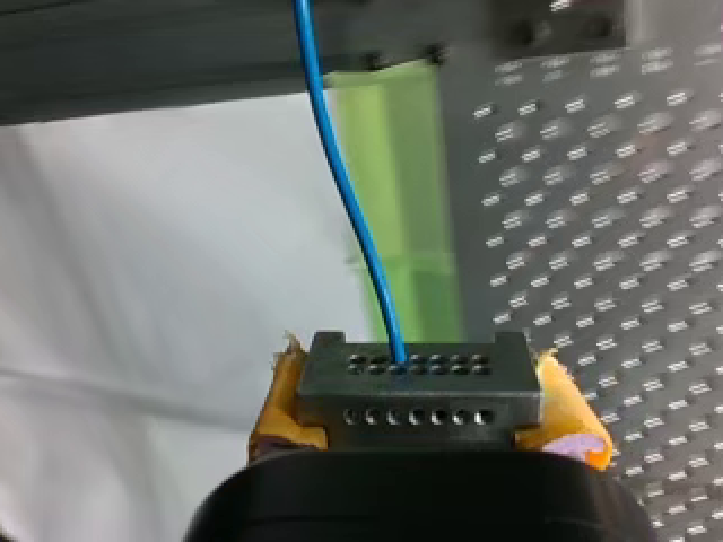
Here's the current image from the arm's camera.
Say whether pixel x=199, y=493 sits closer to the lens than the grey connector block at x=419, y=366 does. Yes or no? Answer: no
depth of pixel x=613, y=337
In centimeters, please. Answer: 31.3 centimeters
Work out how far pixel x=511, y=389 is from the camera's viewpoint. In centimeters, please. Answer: 11.1 centimeters
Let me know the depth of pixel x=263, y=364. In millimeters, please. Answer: 404 millimeters
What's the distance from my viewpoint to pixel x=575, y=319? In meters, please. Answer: 0.317 meters
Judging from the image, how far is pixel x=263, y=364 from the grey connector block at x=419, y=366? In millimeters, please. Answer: 296 millimeters
